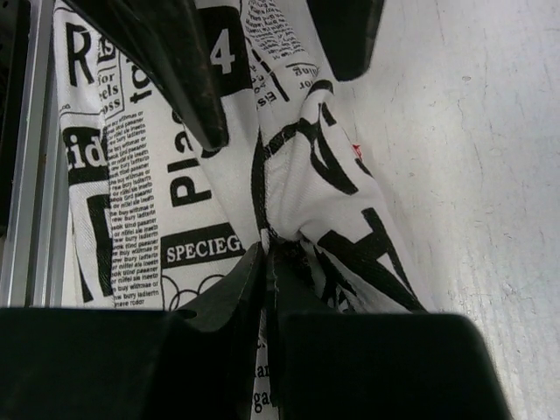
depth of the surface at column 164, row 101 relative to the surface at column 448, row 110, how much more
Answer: 5.8 cm.
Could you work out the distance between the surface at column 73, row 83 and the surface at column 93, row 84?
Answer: 1.9 cm.
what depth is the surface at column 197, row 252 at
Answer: 16.8 cm.
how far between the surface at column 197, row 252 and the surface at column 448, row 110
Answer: 12.9 cm.
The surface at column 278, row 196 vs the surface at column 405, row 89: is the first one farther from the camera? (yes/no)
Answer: No.
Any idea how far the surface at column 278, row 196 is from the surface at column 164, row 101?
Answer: 11.4 cm.
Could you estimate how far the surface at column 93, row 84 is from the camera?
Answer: 22.3 cm.
